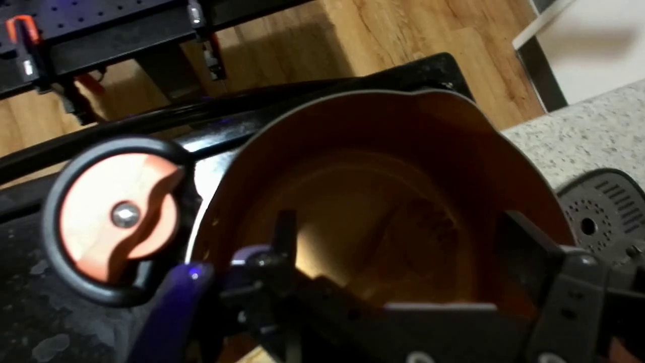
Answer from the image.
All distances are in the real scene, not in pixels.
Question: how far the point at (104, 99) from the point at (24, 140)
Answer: ~270 millimetres

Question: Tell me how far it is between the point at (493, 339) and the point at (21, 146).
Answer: ~1480 millimetres

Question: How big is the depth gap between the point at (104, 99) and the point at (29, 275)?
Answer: ~917 millimetres

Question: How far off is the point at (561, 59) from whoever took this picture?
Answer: ~1357 millimetres

